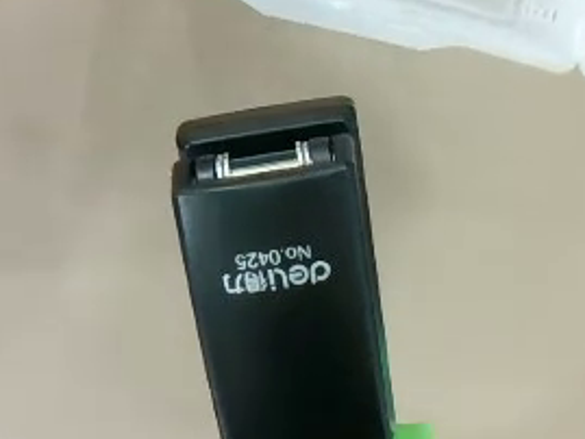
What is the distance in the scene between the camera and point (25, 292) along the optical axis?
1.451ft

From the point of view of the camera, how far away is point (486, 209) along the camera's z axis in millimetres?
436

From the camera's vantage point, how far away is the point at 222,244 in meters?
0.110

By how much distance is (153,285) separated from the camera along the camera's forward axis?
44.4cm

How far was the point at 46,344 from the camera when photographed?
0.453 metres

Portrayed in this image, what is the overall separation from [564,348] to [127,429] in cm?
27.7

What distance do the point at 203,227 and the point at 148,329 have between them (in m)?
0.355

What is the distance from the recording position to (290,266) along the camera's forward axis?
111 millimetres

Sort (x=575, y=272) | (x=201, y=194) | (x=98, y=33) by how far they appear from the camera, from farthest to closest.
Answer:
(x=575, y=272) > (x=98, y=33) > (x=201, y=194)

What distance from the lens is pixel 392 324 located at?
17.98 inches

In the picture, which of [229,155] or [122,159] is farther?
[122,159]

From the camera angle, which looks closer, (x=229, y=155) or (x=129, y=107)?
(x=229, y=155)

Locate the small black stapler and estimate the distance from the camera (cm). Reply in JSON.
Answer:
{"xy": [285, 383], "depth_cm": 11.5}

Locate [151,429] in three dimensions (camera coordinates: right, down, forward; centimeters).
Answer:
(-8.8, 13.0, 47.4)

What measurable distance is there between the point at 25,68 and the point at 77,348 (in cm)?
16.7

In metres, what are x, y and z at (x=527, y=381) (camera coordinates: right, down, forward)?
(0.147, 0.101, 0.473)

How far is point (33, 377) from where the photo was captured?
460 mm

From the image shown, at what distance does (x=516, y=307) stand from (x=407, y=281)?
0.229 feet
